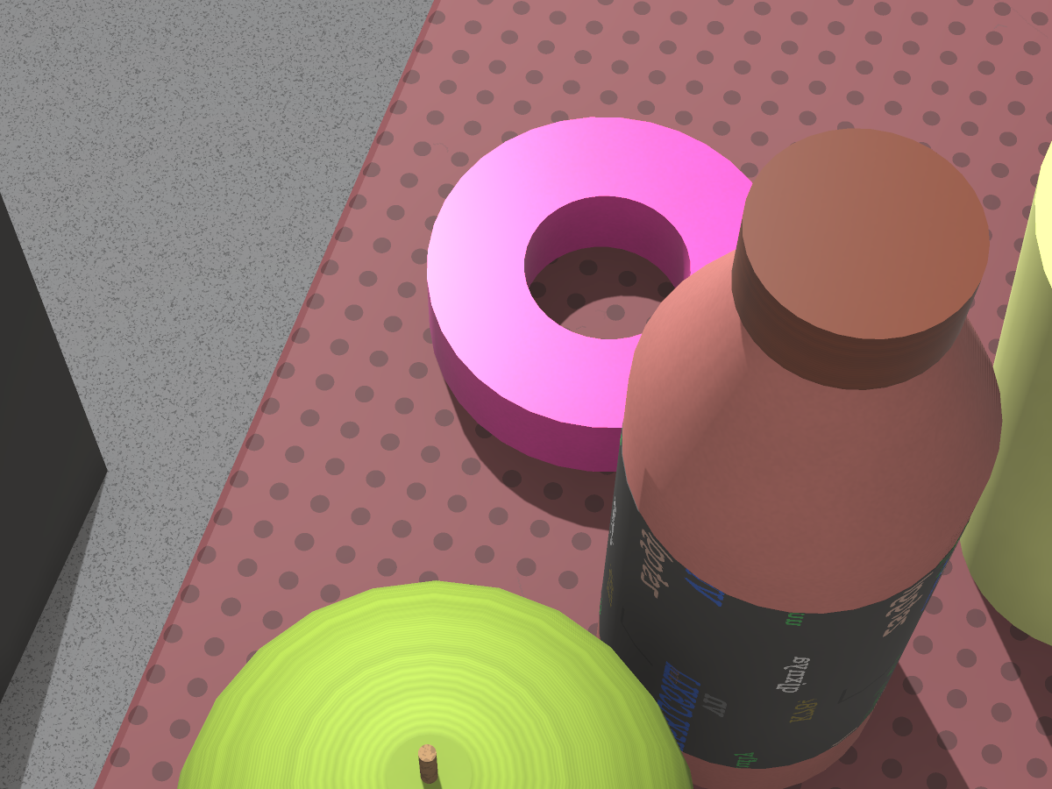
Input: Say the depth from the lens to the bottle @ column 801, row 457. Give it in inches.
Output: 10.6
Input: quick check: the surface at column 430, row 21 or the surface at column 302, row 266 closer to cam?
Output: surface at column 430, row 21
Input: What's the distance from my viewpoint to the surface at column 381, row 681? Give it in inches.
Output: 11.9
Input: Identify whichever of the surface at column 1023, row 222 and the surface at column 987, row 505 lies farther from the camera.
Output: surface at column 1023, row 222
